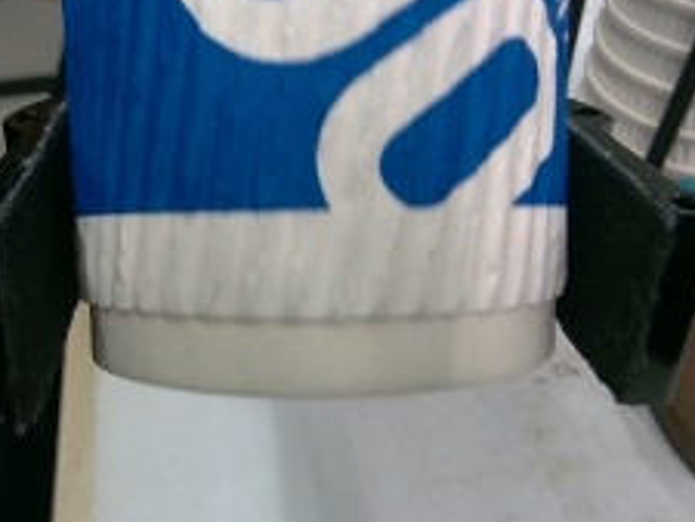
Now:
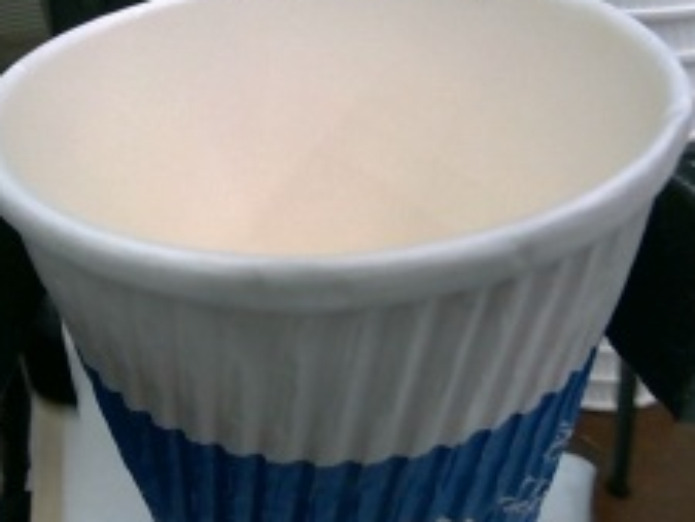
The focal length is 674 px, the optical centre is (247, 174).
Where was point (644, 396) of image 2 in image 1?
out of view
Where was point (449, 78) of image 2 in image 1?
out of view
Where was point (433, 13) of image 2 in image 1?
out of view
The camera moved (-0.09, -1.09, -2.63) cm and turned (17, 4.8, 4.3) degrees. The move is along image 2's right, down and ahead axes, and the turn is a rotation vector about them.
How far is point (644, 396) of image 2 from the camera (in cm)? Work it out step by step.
Same point in image 1: out of view, so can't triangulate
Depth by eye ~ 27.0 cm
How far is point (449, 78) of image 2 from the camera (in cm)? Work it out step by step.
Same point in image 1: out of view, so can't triangulate
Depth by eye ~ 10.4 cm
